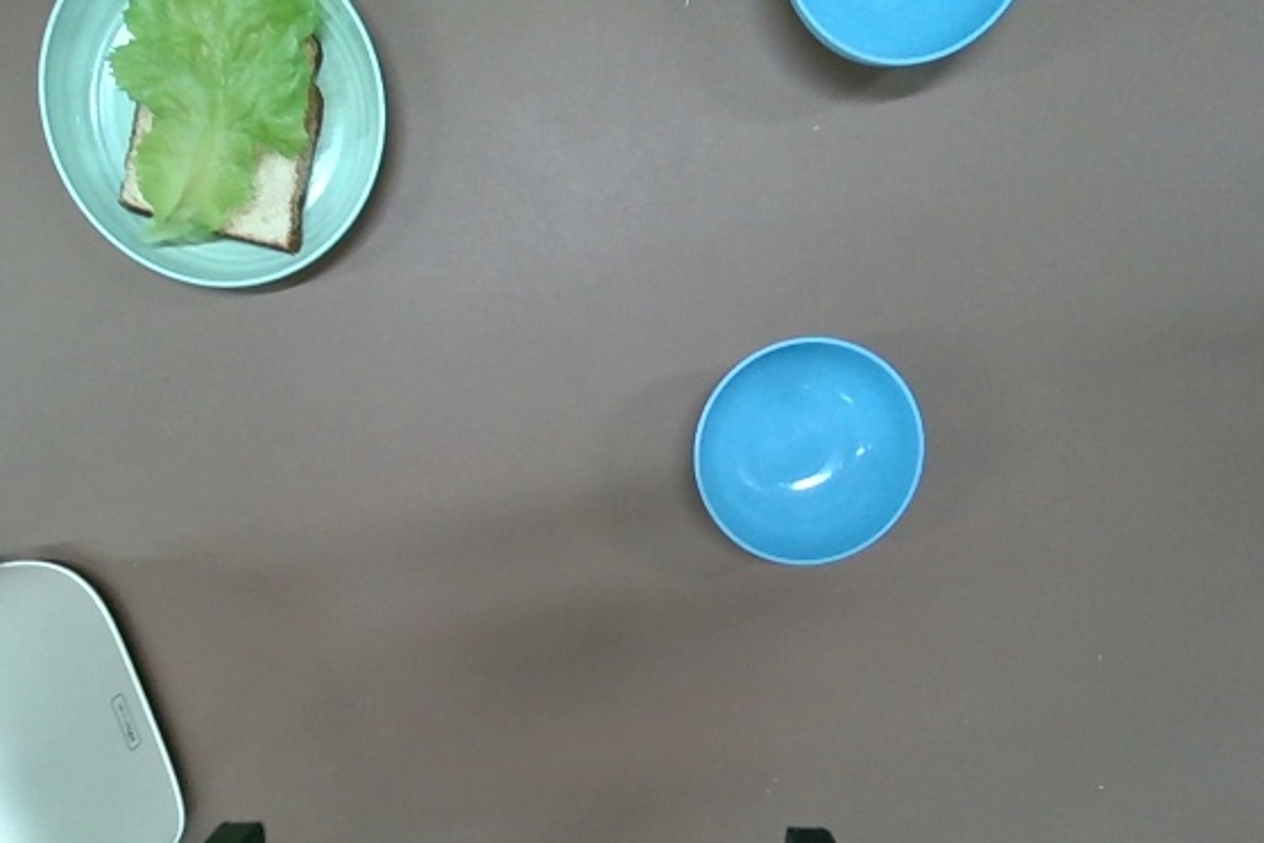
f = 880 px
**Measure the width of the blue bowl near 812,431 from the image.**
0.134 m

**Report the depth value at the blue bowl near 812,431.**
0.547 m

